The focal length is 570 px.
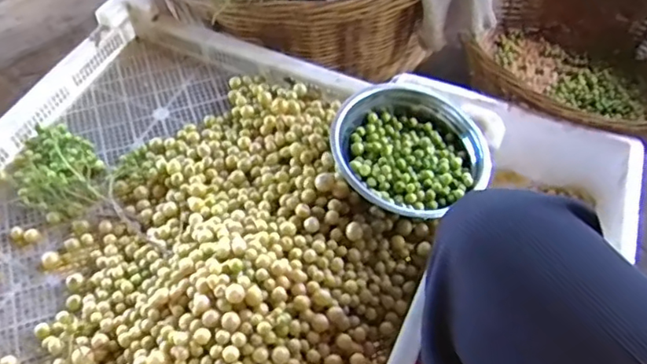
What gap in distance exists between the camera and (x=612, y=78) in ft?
3.579

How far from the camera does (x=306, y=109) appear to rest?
0.757 metres

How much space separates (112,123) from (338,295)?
1.309 ft

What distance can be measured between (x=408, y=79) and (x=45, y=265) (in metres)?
0.631

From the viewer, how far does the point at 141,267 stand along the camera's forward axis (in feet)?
2.083

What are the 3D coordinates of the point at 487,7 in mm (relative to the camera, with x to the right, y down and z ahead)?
(238, -254, 830)

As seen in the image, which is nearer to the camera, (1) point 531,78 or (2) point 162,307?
(2) point 162,307

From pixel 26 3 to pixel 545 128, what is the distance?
3.731 ft

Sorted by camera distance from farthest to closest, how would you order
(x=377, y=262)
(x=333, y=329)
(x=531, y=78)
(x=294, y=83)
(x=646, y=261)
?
1. (x=531, y=78)
2. (x=646, y=261)
3. (x=294, y=83)
4. (x=377, y=262)
5. (x=333, y=329)

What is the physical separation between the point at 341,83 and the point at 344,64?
5.59 inches

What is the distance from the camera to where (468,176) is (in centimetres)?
64.5

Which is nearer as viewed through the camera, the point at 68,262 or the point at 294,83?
the point at 68,262

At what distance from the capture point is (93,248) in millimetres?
667

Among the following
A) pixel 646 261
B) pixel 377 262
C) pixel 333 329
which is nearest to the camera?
pixel 333 329

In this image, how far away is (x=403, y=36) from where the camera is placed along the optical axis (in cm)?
87.3

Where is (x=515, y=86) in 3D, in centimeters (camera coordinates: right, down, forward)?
(31.4, -15.6, 93.0)

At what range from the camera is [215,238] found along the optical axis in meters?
0.603

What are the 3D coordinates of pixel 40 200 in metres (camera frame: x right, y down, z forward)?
(-0.331, 0.021, 0.681)

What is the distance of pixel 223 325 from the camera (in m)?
0.541

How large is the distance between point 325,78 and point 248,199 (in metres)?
0.210

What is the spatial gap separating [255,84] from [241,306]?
344mm

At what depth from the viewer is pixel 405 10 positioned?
81.3 cm

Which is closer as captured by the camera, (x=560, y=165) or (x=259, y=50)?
(x=259, y=50)
